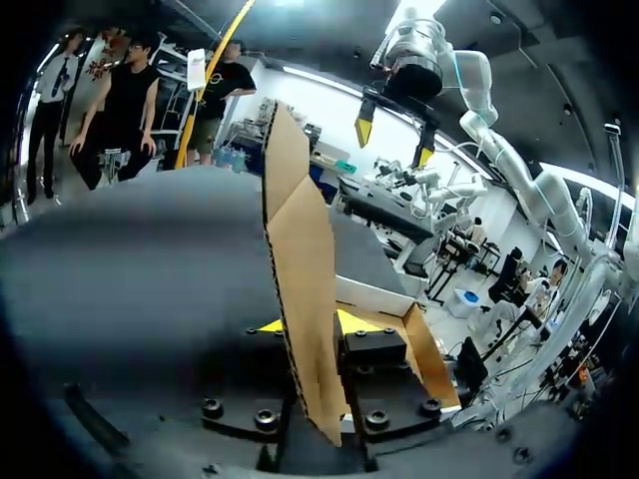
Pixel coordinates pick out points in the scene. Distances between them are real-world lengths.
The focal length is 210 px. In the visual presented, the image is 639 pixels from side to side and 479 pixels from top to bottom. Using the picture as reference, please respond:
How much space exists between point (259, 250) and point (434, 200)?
56.50 inches

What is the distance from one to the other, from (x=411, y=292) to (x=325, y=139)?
3.888 meters

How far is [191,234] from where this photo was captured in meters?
0.288

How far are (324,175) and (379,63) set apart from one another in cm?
454.3

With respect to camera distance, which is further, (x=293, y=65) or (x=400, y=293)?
(x=293, y=65)

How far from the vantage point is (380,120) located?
4243 mm

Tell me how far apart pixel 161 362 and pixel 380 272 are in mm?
420

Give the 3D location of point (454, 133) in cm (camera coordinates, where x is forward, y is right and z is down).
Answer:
(386.4, 318.2, -241.7)

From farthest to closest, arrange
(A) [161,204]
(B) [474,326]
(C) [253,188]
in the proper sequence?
(B) [474,326], (C) [253,188], (A) [161,204]

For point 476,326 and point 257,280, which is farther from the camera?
point 476,326

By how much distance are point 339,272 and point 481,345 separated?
8.048ft

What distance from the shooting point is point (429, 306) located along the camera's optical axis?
6.686 feet

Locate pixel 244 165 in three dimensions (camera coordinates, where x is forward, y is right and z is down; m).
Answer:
(3.904, -1.557, -1.403)

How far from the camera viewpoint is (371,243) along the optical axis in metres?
0.594

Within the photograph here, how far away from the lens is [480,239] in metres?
4.515

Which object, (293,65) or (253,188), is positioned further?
(293,65)

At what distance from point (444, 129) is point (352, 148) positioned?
7.606 feet

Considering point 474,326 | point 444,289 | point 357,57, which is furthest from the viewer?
point 357,57

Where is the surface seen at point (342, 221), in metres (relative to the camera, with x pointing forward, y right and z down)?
(0.689, 0.071, -0.044)

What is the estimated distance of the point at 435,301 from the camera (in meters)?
2.116

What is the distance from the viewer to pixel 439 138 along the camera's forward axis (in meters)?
4.166

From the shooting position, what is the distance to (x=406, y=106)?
26.2 centimetres

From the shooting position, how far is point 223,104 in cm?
182.3
